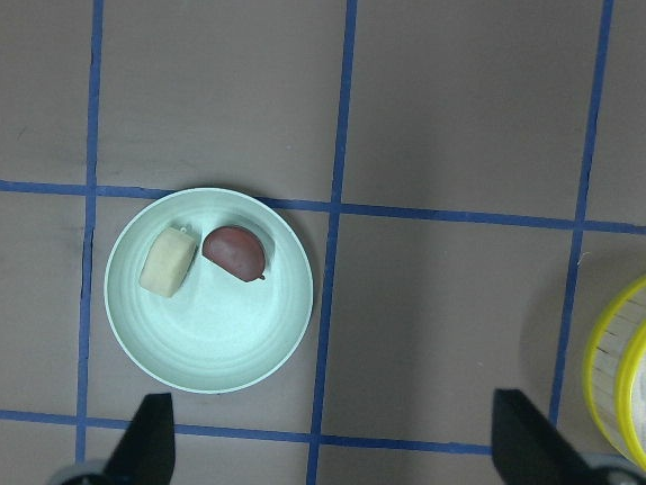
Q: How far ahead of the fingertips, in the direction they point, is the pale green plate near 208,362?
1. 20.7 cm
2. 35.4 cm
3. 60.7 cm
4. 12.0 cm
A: 2
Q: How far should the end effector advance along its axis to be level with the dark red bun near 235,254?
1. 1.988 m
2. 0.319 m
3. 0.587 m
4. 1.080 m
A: 2
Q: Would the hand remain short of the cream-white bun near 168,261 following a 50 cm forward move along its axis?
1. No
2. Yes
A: 1
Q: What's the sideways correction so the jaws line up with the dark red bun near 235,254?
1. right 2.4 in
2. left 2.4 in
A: 2
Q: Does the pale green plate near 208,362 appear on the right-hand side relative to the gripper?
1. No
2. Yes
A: 1
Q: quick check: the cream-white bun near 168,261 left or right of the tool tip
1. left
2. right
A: 1
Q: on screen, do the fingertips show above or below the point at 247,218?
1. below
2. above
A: 1
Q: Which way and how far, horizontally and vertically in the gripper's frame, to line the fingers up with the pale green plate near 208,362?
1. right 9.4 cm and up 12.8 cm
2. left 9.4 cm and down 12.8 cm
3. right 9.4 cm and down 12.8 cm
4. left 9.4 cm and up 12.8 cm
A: 2
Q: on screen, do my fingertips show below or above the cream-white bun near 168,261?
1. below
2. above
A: 1
